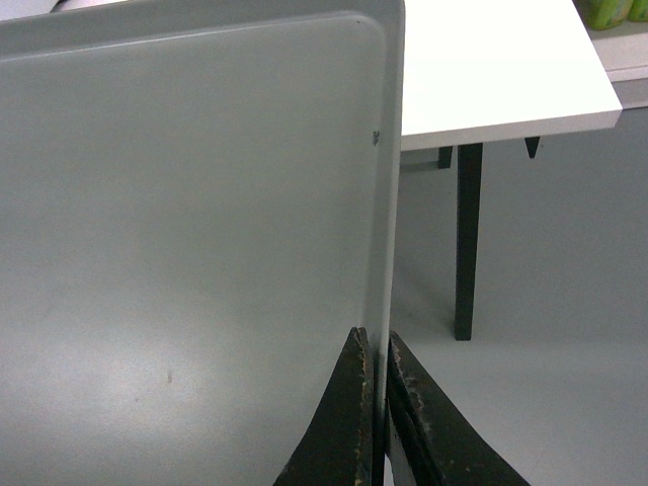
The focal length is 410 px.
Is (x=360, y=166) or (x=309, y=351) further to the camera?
(x=360, y=166)

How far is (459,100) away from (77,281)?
13.13 inches

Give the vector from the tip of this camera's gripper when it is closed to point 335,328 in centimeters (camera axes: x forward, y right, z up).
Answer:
(1.1, -0.7, 0.1)

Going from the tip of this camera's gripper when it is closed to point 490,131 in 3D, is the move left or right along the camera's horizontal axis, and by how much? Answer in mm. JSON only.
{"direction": "right", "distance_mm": 127}

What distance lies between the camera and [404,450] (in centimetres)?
7.6

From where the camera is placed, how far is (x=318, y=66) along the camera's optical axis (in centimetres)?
16.9

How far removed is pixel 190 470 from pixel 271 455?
2.1 centimetres

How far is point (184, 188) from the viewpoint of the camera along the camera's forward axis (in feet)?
0.49

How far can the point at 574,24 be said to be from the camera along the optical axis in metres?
0.38

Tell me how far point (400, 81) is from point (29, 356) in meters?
0.16

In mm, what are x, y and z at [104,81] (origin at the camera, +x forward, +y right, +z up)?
(197, -110, 83)

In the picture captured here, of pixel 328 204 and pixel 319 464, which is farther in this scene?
pixel 328 204

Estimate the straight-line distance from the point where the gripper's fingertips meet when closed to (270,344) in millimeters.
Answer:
28

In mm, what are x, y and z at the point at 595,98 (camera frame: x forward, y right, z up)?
(330, 219, 125)

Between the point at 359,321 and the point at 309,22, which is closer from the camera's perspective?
the point at 359,321

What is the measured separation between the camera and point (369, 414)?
2.89 inches

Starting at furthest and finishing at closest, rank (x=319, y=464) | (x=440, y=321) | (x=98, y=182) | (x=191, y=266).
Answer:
(x=440, y=321) → (x=98, y=182) → (x=191, y=266) → (x=319, y=464)

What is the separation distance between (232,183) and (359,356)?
8.7cm

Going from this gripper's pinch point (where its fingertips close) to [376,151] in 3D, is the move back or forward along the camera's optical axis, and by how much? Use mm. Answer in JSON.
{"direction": "forward", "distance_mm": 40}

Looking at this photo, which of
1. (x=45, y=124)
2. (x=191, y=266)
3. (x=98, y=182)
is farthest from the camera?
(x=45, y=124)

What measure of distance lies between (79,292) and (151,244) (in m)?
0.03

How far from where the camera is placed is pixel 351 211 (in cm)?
13.1

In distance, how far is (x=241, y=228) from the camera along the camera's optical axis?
0.443 ft

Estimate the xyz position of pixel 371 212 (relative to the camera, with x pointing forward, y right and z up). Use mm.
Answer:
(129, 13, 12)

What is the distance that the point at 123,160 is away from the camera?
16.4cm

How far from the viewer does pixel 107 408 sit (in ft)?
0.37

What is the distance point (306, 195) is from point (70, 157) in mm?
112
